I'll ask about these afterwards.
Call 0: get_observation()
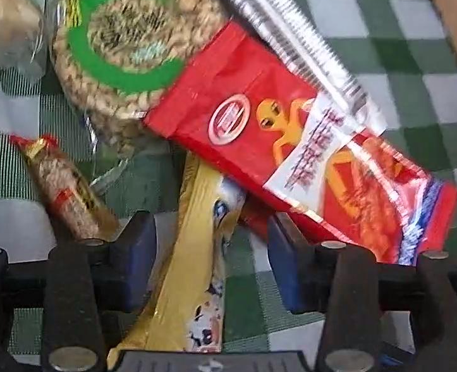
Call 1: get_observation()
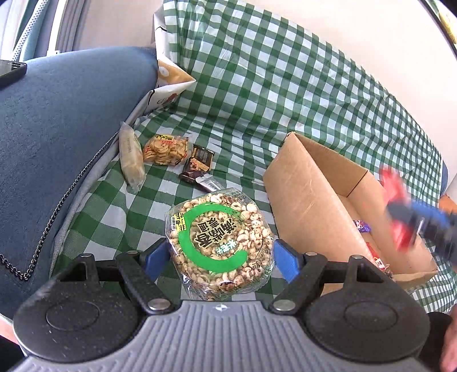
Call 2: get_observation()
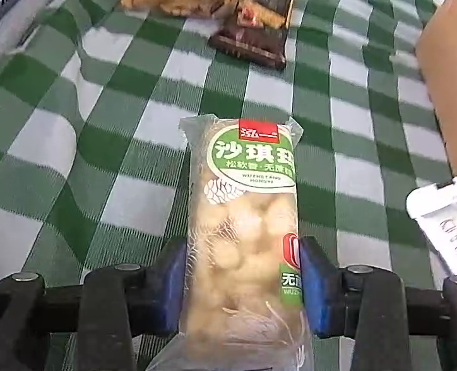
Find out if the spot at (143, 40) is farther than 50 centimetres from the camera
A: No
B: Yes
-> A
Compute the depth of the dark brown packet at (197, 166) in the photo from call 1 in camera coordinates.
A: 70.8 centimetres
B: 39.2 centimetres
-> B
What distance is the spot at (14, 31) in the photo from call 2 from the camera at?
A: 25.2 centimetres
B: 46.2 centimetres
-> A
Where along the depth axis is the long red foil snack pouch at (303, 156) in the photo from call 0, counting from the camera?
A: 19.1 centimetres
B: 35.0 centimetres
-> A
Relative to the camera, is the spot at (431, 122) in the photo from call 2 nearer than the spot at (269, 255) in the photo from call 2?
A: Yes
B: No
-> B
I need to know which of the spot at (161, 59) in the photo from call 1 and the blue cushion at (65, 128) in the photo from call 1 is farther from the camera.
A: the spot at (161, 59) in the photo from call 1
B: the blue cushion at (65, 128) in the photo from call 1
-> A
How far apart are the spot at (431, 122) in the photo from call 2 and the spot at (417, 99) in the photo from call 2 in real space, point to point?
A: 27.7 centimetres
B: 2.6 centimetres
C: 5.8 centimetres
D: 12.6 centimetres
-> B
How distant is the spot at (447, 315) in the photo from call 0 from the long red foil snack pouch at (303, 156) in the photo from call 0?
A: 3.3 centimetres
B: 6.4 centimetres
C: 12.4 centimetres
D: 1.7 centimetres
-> C
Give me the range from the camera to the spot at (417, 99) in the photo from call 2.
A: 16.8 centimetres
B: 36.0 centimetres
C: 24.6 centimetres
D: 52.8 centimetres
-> B
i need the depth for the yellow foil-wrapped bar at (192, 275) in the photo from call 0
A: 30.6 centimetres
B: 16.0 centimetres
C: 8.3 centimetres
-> B
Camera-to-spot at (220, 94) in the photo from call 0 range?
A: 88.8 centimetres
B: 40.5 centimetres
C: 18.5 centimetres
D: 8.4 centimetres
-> C
